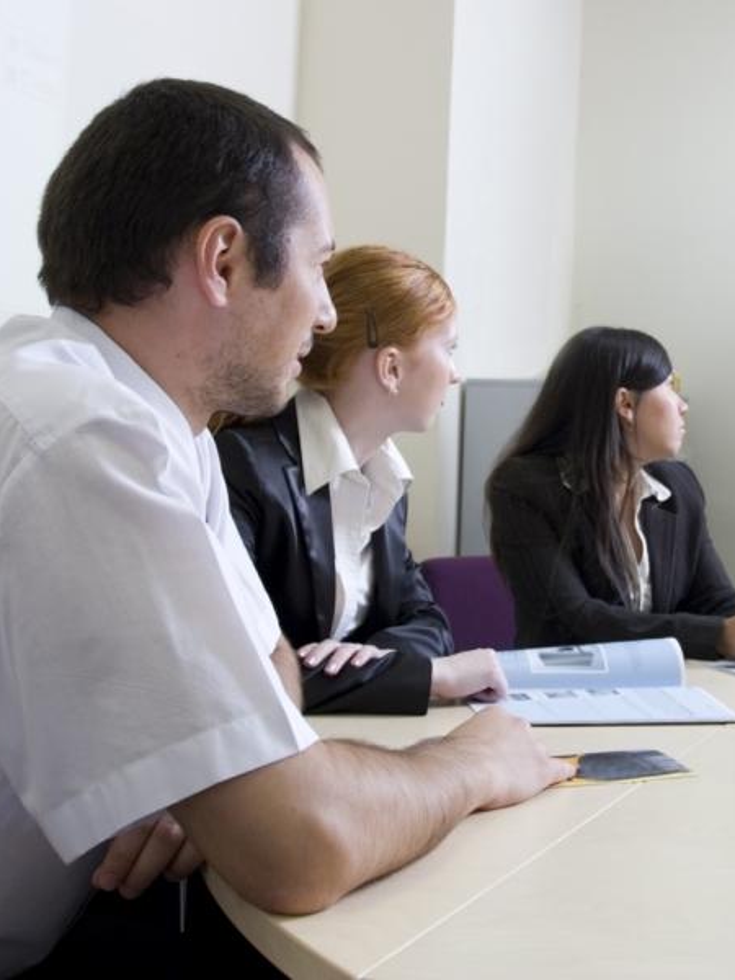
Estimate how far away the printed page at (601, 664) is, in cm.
163.2
